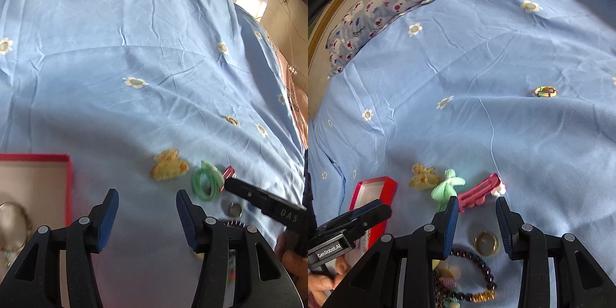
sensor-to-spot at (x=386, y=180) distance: 0.248 m.
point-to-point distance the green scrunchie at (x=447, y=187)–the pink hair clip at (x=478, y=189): 0.031 m.
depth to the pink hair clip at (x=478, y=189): 0.131 m.
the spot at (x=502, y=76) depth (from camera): 0.227 m.
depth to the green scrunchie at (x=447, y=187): 0.139 m.
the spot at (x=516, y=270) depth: 0.077 m.
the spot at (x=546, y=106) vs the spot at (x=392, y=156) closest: The spot at (x=546, y=106).
